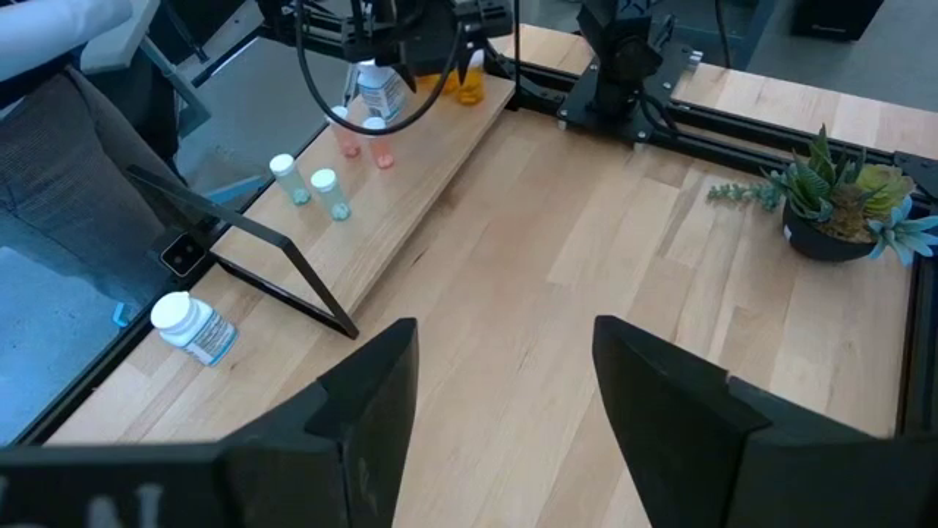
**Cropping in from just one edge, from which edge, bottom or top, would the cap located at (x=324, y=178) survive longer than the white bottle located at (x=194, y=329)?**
bottom

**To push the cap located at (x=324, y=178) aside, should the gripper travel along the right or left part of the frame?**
left

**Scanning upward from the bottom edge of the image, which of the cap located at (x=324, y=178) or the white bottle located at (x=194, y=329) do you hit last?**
the cap

